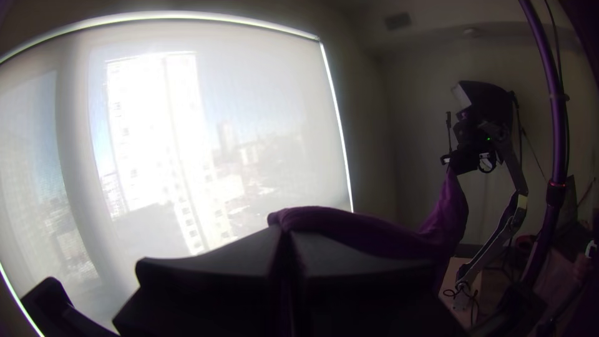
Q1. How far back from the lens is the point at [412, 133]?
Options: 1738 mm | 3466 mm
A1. 1738 mm

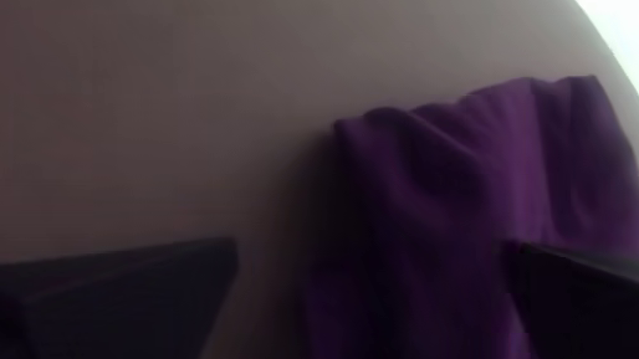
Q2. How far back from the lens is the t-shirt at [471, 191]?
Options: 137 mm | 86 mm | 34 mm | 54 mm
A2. 137 mm

